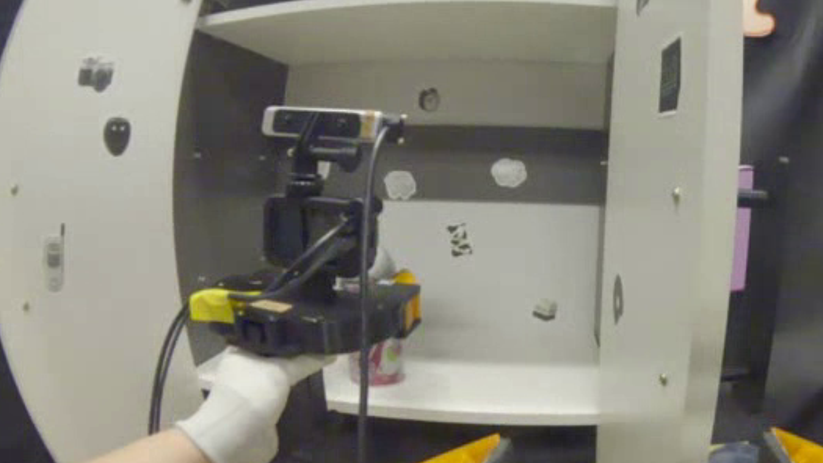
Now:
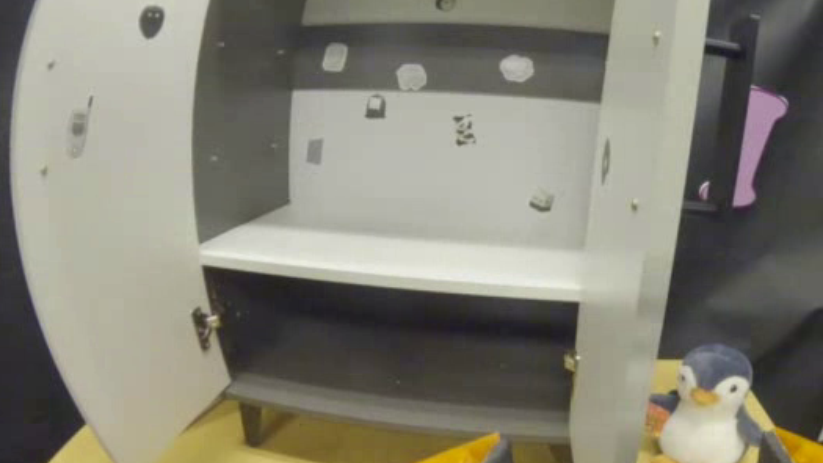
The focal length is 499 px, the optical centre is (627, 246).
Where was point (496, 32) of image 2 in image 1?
[484, 133]
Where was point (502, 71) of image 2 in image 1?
[494, 176]
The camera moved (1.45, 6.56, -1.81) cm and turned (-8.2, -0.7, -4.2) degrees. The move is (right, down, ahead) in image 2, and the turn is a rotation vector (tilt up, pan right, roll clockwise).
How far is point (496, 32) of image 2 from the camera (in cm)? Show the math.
In image 1: (484, 133)
Lens distortion: too large to triangulate
Estimated depth ≈ 61.8 cm
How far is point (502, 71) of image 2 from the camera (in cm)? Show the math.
In image 1: (494, 176)
Lens distortion: too large to triangulate
Estimated depth ≈ 63.8 cm
